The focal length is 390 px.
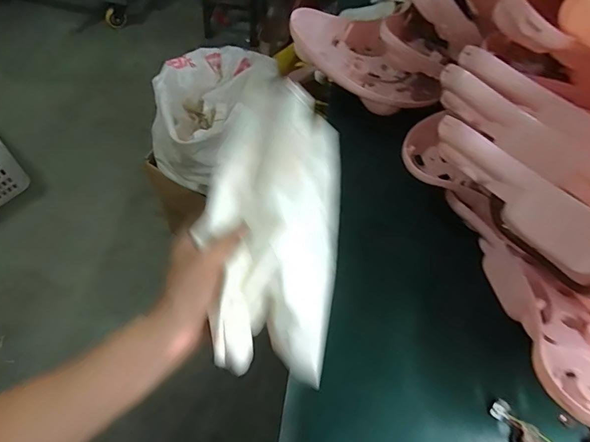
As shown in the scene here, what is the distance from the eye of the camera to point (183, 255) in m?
0.360

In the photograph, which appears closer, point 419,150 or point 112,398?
point 112,398

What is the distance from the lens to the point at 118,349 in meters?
0.312

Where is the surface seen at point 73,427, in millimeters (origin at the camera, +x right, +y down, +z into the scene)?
(-183, 170, 304)

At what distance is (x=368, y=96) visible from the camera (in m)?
0.645

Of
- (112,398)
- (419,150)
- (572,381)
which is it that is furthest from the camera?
(419,150)

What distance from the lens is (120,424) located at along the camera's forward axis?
103.1 centimetres

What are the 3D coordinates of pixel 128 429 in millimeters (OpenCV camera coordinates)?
(-461, 576, 1033)

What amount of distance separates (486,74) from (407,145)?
119 millimetres

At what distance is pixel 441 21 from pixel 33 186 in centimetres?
142.4

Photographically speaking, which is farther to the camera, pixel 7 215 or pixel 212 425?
pixel 7 215

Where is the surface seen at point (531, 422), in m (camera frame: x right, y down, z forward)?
(0.266, 0.228, 0.466)

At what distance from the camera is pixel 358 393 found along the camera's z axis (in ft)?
1.509

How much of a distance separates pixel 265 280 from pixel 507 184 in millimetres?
264

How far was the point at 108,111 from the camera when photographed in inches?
73.70

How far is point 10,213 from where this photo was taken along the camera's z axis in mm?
1320

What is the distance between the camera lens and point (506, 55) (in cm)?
57.3

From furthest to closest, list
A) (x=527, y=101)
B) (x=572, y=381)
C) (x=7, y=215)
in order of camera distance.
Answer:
(x=7, y=215) > (x=527, y=101) > (x=572, y=381)

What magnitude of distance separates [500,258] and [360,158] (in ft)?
0.881

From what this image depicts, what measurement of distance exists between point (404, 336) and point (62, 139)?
1.956m

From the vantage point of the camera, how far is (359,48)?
28.23 inches

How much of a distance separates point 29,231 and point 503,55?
4.922ft

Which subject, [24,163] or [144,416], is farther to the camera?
[24,163]
